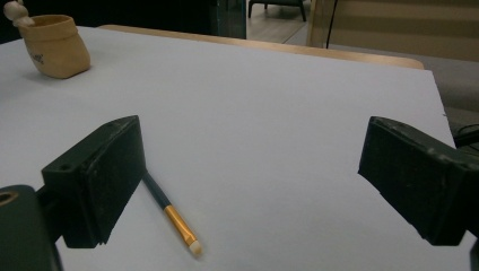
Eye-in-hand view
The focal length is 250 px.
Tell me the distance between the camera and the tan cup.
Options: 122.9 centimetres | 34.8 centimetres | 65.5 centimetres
34.8 centimetres
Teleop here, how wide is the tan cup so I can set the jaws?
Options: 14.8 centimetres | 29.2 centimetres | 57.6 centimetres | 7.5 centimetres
7.5 centimetres
